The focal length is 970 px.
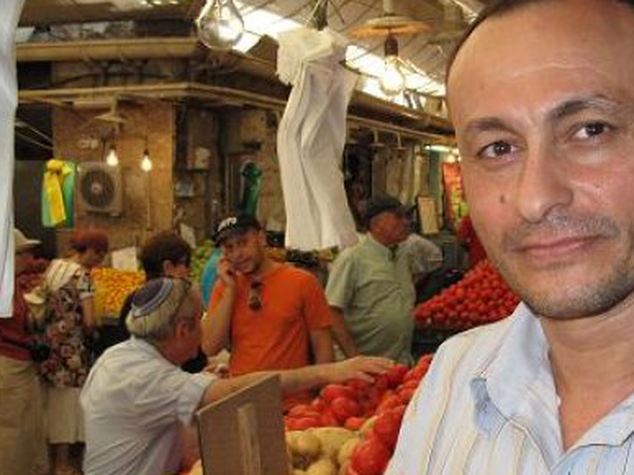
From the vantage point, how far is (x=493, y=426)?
1533 mm

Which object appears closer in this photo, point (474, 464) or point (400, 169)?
point (474, 464)

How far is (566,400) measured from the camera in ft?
4.98

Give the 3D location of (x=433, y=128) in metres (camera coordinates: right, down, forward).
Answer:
(2.36, -2.20, 19.56)

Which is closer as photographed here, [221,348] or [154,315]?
[154,315]

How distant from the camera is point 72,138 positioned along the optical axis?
38.1 feet

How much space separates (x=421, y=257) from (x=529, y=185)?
411 inches

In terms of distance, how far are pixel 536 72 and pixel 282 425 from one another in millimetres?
1862

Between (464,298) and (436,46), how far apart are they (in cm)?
510

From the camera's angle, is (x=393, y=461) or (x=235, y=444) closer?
(x=393, y=461)

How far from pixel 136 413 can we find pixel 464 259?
1174 centimetres

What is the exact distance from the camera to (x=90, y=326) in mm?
8139

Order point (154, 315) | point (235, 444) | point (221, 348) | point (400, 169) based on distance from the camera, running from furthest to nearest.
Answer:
1. point (400, 169)
2. point (221, 348)
3. point (154, 315)
4. point (235, 444)

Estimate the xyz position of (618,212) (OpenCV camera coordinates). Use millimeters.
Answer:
(437, -38, 1368)

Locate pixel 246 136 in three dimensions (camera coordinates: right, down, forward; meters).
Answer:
(-0.84, -1.23, 12.12)

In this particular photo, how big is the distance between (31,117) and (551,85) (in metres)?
13.2

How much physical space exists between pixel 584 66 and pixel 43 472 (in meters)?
7.72

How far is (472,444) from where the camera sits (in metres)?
1.54

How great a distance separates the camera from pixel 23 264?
7.97 meters

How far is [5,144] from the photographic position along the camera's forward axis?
1.84 metres

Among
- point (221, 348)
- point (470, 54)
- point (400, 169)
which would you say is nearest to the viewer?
point (470, 54)

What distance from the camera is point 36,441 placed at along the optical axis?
311 inches

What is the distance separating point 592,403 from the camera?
1473 millimetres
